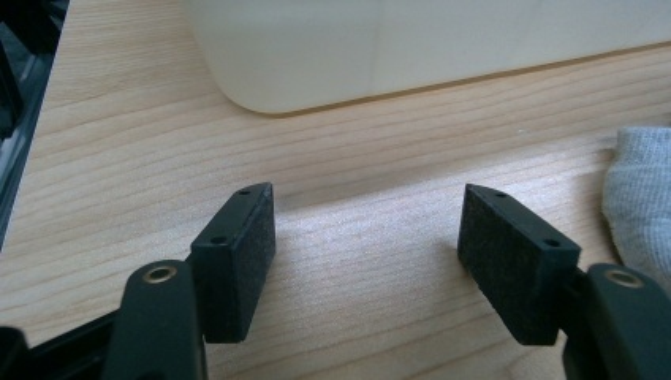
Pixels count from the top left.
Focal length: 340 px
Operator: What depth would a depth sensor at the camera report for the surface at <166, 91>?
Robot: Approximately 14.1 centimeters.
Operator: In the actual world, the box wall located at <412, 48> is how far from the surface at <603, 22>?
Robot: Around 7.9 centimeters.
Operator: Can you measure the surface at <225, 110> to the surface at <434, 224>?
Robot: Roughly 9.0 centimeters.
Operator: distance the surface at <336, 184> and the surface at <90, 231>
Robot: I get 8.1 centimeters.
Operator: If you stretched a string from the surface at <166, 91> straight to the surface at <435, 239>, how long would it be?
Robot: The distance is about 12.1 centimeters.
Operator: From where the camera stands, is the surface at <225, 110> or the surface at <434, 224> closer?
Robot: The surface at <434, 224> is nearer.
